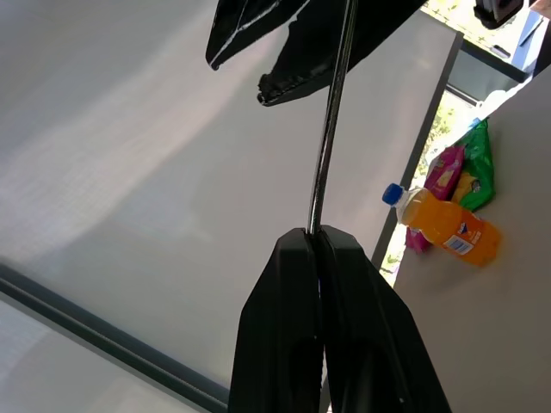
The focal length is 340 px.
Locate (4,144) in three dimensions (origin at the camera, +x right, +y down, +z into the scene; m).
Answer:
(-0.522, -0.125, 0.639)

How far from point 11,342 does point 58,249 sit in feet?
0.538

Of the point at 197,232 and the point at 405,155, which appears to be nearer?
the point at 197,232

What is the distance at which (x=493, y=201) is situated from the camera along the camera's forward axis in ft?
1.609

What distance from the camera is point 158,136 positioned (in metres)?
0.728

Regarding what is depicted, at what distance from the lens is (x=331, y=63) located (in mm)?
95

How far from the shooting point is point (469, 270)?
460 mm

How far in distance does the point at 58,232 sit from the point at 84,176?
118 mm

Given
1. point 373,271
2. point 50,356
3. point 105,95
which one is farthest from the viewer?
point 105,95

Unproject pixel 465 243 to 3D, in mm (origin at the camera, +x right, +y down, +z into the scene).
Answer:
(239, 43, 430)

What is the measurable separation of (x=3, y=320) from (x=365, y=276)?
2.327ft

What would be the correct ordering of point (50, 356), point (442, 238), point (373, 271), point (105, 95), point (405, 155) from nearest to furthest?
point (373, 271)
point (442, 238)
point (50, 356)
point (105, 95)
point (405, 155)

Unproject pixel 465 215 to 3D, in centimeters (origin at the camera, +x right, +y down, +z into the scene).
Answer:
(23.8, 0.8, 43.0)

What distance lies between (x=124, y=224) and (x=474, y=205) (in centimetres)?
61.8

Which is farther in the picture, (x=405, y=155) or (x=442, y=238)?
(x=405, y=155)

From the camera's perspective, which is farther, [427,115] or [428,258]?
[427,115]

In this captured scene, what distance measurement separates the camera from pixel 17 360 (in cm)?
55.6

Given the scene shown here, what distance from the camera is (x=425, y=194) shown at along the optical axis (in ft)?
1.434

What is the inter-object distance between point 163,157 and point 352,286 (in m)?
0.710

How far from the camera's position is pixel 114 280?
0.630 m

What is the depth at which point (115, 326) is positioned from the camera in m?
0.615

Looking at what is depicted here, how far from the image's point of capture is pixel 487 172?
20.46 inches

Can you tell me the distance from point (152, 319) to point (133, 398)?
5.36 inches
